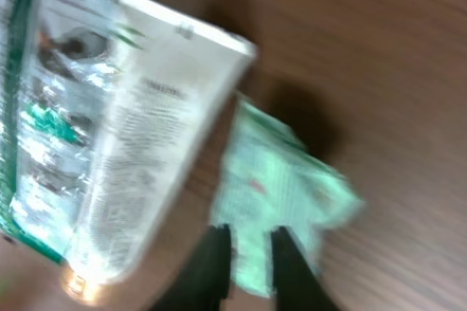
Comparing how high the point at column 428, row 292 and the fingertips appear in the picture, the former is lower.
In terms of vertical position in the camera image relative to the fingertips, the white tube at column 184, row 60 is further up.
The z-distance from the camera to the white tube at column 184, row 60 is 188 millimeters.
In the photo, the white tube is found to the left of the gripper.
